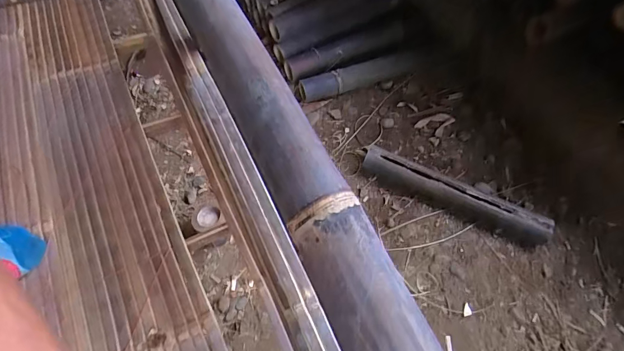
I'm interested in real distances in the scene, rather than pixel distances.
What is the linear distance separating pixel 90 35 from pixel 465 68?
0.96 meters

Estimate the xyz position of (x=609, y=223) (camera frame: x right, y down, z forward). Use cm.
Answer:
(69.8, 11.2, 85.1)

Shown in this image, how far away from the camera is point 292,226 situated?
1.101 feet

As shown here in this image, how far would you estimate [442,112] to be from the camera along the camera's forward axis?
1018 millimetres

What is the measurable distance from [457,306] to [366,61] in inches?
26.90

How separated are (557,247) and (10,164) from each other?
1.06 m

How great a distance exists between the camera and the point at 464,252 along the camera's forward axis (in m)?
0.83

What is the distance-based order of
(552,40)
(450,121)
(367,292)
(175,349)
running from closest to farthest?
(367,292) → (175,349) → (552,40) → (450,121)

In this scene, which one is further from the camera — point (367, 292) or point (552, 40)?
point (552, 40)

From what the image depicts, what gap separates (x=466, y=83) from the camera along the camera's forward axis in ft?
3.47

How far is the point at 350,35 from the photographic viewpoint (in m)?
1.06

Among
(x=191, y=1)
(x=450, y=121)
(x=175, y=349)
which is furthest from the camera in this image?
(x=450, y=121)

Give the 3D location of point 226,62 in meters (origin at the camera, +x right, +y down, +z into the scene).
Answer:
(-0.099, -0.131, 0.421)

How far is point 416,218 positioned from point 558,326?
0.35 metres

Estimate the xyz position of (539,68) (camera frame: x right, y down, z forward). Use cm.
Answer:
(57.2, -26.8, 91.1)

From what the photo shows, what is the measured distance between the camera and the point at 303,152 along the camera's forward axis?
0.35 m

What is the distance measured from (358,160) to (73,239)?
650 mm

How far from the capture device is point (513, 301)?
77.7 centimetres

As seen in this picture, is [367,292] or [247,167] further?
[247,167]

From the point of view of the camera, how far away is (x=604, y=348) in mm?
719

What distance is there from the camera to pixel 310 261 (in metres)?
0.33

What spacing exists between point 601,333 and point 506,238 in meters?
0.24

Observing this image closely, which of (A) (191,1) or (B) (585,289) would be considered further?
(B) (585,289)
